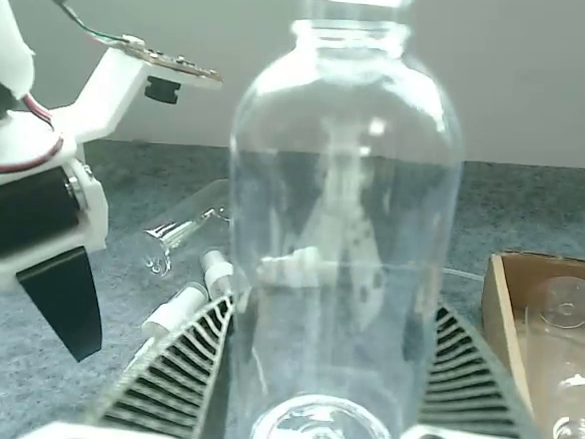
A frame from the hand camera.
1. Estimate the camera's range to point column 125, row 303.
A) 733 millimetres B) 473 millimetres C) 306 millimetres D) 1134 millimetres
C
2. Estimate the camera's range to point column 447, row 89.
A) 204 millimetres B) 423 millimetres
B
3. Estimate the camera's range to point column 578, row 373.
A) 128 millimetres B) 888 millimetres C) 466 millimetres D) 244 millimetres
D
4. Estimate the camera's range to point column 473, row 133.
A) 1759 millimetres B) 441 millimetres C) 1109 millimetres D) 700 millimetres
B
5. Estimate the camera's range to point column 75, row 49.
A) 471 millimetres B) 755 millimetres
A
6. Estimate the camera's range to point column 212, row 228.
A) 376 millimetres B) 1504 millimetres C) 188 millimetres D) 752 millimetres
A
